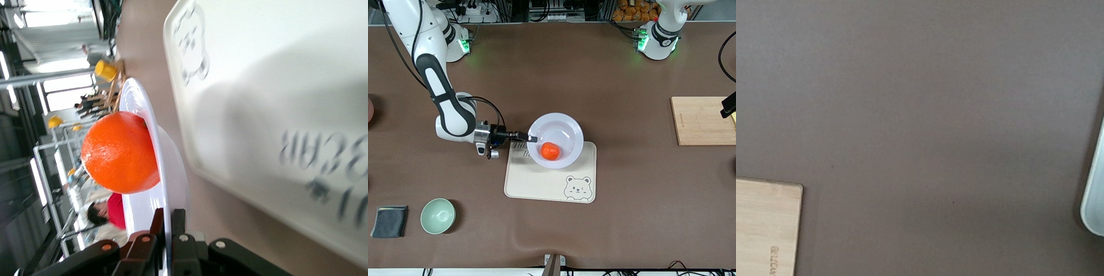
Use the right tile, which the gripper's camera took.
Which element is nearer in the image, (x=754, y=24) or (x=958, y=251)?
(x=754, y=24)

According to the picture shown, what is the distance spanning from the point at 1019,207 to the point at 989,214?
0.139 ft

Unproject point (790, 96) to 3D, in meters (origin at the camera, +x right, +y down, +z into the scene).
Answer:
(-0.169, -0.055, 0.586)

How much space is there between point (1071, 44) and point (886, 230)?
34.2 cm

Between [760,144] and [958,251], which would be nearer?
[760,144]

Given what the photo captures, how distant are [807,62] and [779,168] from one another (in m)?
0.14

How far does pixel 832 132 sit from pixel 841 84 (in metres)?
0.06

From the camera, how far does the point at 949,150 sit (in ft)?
2.02

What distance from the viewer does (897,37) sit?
0.59 m

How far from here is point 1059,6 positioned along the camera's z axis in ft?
2.02

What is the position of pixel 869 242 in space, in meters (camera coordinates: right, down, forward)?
(-0.068, 0.140, 0.617)

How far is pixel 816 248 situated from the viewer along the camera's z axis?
609mm

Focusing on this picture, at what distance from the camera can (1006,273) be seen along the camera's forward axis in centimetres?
64.2

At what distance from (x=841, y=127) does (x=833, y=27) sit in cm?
12.9

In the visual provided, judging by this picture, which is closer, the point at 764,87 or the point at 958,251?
the point at 764,87

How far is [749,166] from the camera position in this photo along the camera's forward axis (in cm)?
58.8

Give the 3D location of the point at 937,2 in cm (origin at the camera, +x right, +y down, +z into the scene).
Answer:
(2.1, -17.3, 59.7)

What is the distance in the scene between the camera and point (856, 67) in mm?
593

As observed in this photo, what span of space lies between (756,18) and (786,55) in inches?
2.37

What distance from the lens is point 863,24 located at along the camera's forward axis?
588 mm

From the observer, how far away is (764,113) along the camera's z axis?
58.5 cm
